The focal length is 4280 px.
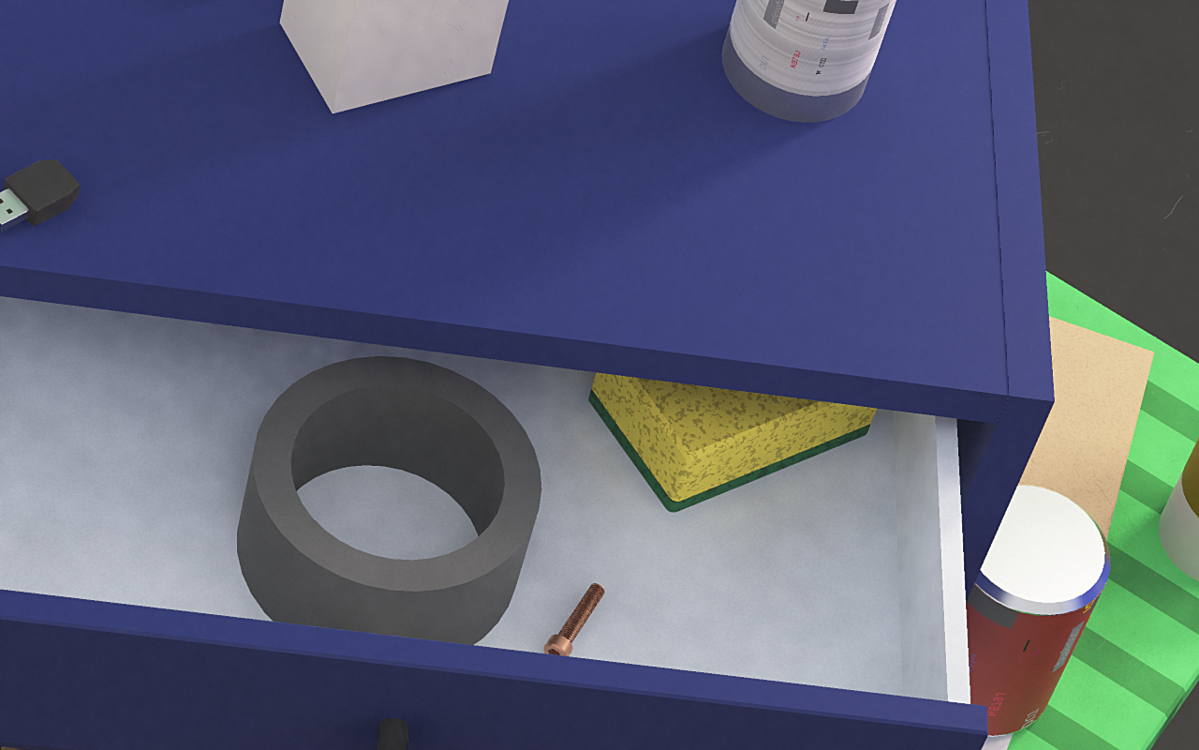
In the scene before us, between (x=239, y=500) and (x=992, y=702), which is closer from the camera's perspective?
(x=239, y=500)

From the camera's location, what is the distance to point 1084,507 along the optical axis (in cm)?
209.8

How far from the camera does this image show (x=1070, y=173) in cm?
330.6

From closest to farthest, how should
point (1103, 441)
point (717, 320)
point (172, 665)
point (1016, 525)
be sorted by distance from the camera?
point (172, 665) → point (717, 320) → point (1016, 525) → point (1103, 441)

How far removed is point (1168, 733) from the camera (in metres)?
2.99

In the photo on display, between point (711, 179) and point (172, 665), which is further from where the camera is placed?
point (711, 179)

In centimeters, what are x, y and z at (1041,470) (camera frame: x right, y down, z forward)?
(21.8, 4.7, 210.8)

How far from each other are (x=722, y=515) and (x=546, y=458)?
6.8 cm

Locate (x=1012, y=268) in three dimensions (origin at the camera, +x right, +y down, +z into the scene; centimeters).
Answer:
(15.0, -3.9, 155.6)

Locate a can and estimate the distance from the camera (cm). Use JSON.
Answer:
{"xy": [1031, 605], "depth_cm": 194.7}

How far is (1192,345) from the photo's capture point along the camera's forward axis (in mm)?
3221

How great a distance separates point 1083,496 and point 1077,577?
0.485ft

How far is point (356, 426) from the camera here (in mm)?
1540

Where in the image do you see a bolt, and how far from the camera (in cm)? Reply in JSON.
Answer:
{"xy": [574, 622], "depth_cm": 152.7}

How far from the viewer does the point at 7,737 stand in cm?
145.9

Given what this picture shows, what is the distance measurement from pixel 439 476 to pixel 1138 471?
67.8 centimetres

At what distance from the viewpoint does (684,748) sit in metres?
1.46

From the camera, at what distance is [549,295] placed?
150.8 centimetres

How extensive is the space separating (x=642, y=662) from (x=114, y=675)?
20.4cm
